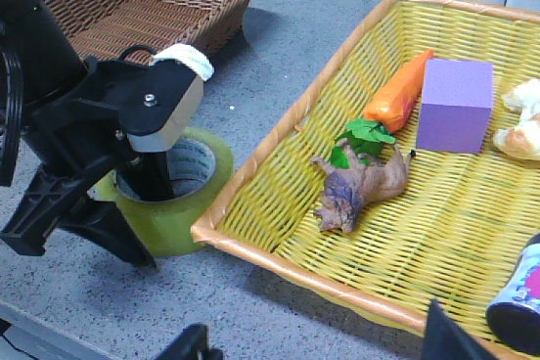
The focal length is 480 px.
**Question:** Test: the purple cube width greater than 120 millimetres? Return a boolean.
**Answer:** False

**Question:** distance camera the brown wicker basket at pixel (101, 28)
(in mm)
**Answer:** 627

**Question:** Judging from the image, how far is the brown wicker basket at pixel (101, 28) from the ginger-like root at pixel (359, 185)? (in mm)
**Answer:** 447

